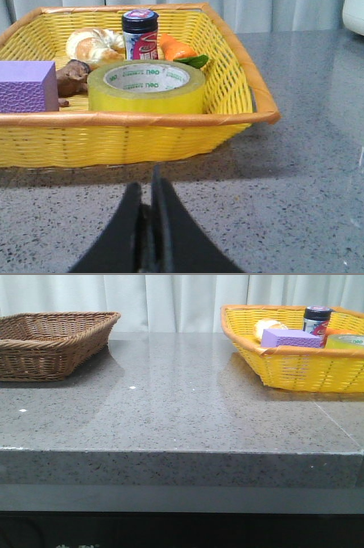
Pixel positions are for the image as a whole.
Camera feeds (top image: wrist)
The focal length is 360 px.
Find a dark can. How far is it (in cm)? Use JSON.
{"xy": [140, 34], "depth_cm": 46.5}
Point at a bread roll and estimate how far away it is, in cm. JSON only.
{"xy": [93, 45], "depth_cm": 49.6}
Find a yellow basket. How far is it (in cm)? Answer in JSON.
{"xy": [93, 136], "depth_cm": 27.0}
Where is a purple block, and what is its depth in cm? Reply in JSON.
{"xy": [14, 86], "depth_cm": 31.2}
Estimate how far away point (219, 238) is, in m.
0.225
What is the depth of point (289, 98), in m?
0.424
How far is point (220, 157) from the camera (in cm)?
31.2
